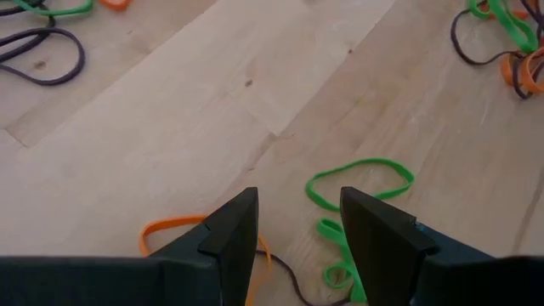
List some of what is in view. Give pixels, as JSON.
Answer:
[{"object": "orange band", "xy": [166, 229]}, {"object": "green band", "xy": [361, 180]}]

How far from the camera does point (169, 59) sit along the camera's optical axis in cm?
17.1

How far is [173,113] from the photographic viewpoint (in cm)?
16.5

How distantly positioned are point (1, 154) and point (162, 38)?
106 millimetres

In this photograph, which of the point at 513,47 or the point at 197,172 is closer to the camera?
the point at 197,172

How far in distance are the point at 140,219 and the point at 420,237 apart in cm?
13.5

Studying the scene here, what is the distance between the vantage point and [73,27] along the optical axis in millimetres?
161

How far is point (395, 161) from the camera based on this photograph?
0.639 feet

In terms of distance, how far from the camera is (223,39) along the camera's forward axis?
184 millimetres

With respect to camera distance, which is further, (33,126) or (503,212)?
(503,212)

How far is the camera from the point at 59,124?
148 mm

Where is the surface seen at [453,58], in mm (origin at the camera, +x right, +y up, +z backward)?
(154, 84, -234)

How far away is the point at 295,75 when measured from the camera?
19.1 cm

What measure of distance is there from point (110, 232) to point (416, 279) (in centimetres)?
14.3

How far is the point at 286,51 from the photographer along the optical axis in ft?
0.637

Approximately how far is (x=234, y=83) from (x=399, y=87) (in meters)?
0.127

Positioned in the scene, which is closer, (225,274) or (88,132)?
(225,274)

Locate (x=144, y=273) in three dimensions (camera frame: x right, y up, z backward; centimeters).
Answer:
(-1.7, -1.5, -3.5)
